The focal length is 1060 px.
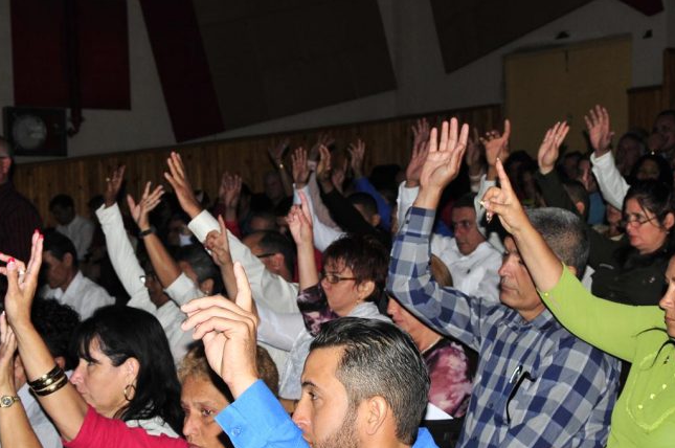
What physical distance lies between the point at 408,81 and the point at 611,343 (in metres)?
9.33

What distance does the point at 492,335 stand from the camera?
3.29 meters

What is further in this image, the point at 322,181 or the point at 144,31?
the point at 144,31

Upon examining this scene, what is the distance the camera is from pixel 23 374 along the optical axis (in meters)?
3.19

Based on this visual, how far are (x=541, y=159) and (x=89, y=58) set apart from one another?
7.44m

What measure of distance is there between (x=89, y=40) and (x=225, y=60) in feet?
4.69

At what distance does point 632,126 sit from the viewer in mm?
9700

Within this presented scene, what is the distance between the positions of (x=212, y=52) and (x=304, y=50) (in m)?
1.02

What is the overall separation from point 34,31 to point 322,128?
3.17 meters

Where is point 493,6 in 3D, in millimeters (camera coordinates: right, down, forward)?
(1617, -2247, 11049)

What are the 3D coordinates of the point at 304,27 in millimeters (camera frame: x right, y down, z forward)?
(-367, -2155, 11744)

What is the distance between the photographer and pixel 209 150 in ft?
37.0

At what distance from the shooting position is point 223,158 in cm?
1131

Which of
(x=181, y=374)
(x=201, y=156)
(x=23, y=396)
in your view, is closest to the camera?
(x=181, y=374)

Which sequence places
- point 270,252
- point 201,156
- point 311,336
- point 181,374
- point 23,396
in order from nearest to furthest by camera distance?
point 181,374
point 23,396
point 311,336
point 270,252
point 201,156

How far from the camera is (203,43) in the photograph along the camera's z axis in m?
11.4

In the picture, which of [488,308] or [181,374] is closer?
[181,374]

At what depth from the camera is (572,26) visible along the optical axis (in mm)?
10400

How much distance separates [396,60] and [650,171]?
6.79 metres

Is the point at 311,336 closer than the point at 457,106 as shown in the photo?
Yes

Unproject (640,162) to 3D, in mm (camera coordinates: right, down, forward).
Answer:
(1647, -332, 5737)

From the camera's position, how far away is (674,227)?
13.4ft

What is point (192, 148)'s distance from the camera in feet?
37.0
